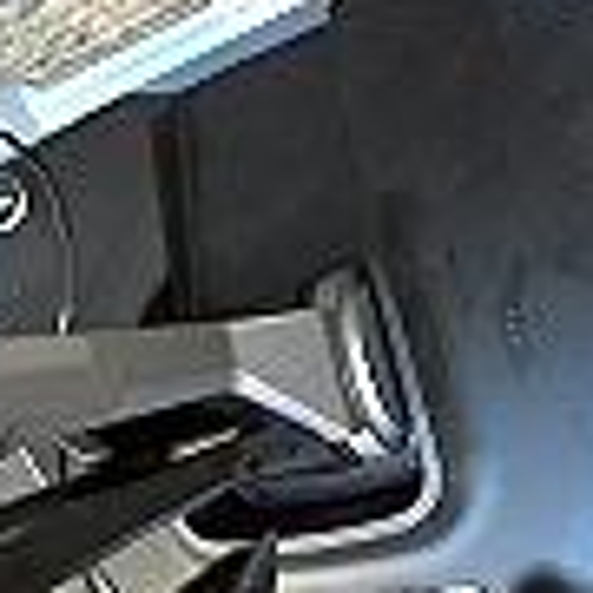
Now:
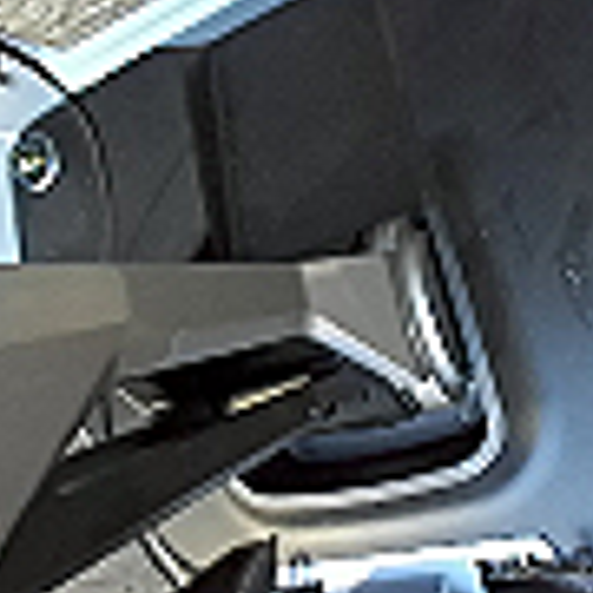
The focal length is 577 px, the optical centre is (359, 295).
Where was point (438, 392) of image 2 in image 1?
[373, 443]
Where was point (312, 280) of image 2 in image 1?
[240, 339]
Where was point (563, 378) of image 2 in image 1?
[501, 430]
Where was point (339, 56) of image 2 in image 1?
[300, 110]
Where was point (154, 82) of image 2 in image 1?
[123, 128]
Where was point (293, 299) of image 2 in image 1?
[220, 358]
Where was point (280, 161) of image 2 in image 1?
[241, 209]
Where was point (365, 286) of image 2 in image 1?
[294, 344]
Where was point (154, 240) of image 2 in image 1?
[115, 282]
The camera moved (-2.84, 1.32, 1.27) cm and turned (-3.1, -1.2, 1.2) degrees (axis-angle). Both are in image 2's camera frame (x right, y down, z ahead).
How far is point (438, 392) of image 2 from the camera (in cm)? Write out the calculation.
In image 1: (373, 443)
Lens distortion: small
Corrected for the turn = (373, 443) rotated by (3.1, 1.2, -1.2) degrees = (388, 410)
Parallax in x = 388 - 438 = -50 px
Pixels from centre = 388 - 359 = 29 px
Depth = (focal length · move right - pixels from centre · move ahead) / parallax = (577 · (-2.84) - 29 · 1.27) / (-50) = (-1638.68 - 36.83) / (-50) = -1675.51 / (-50) = 33.5 cm
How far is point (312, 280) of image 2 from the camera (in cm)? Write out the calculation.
In image 1: (240, 339)
Lens distortion: small
Corrected for the turn = (240, 339) rotated by (3.1, 1.2, -1.2) degrees = (253, 310)
Parallax in x = 253 - 312 = -59 px
Pixels from centre = 253 - 359 = -106 px
Depth = (focal length · move right - pixels from centre · move ahead) / parallax = (577 · (-2.84) - (-106) · 1.27) / (-59) = (-1638.68 - (-134.62)) / (-59) = -1504.06 / (-59) = 25.5 cm
